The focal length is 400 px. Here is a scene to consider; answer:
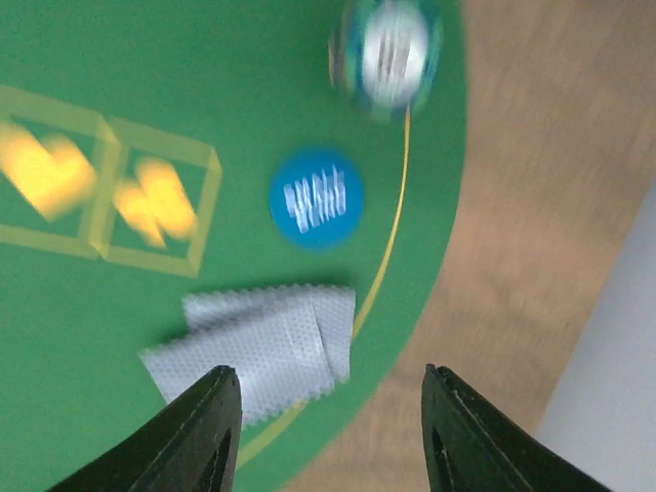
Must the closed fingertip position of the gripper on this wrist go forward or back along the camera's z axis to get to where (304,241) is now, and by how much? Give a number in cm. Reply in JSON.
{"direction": "forward", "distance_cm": 10.7}

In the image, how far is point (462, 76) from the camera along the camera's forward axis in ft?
0.681

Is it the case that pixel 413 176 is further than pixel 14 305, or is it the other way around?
pixel 413 176

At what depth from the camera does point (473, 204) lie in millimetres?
231

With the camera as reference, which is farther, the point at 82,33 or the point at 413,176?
the point at 413,176

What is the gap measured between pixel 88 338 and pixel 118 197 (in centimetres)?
6.8

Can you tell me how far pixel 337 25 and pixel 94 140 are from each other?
0.386 feet

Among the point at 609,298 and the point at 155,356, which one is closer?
the point at 155,356

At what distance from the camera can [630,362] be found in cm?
30.1

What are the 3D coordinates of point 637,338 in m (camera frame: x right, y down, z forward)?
(0.237, 0.071, 0.302)

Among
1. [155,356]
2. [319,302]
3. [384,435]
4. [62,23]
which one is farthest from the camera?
[384,435]

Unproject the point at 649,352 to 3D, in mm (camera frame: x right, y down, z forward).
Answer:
(239, 79, 293)

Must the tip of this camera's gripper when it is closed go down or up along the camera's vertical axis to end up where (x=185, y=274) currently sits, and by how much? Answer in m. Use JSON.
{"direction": "up", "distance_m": 0.021}

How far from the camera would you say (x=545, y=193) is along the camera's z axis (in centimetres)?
24.5

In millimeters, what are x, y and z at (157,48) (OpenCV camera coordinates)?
(-70, -82, 164)

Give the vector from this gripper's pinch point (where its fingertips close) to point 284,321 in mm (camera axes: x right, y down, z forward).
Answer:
(-23, 4, 111)

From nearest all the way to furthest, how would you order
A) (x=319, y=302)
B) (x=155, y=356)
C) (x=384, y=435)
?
(x=155, y=356)
(x=319, y=302)
(x=384, y=435)

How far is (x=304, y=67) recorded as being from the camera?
0.183 meters

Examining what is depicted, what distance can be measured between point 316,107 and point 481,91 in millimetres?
94

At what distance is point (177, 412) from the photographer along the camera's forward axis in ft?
0.229

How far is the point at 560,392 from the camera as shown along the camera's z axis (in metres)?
0.337

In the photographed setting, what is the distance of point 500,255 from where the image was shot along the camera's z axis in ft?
0.812

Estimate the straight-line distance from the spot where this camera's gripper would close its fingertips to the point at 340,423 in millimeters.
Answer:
165

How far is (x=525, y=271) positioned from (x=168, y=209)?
21.6 cm

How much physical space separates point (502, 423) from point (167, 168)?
0.162m

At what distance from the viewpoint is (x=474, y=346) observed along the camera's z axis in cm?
26.0

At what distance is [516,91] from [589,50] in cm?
5.4
